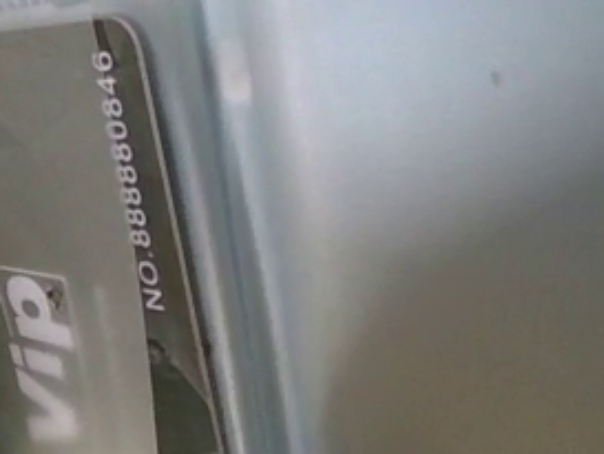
What is the depth value of the surface at [509, 333]? 2.8 in
Give me the depth of the surface at [63, 408]. 4.3 in
The surface at [100, 335] — depth? 3.9 in
The surface at [116, 160] — depth? 3.4 in
